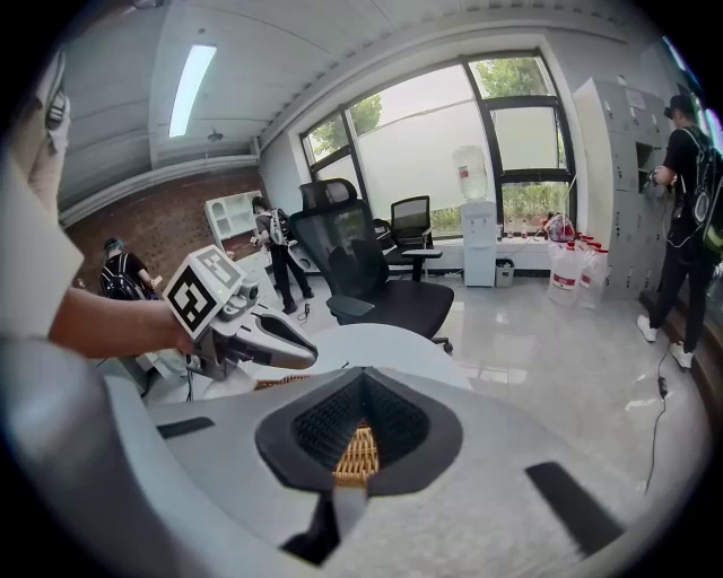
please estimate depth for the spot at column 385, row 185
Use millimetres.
About 2205mm
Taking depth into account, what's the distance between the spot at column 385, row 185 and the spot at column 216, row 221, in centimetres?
About 270.9cm
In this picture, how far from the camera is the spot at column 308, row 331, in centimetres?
About 175.9cm
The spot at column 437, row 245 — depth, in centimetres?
About 193.7cm
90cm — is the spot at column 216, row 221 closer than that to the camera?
Nope
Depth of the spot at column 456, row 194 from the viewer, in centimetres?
About 182.2cm
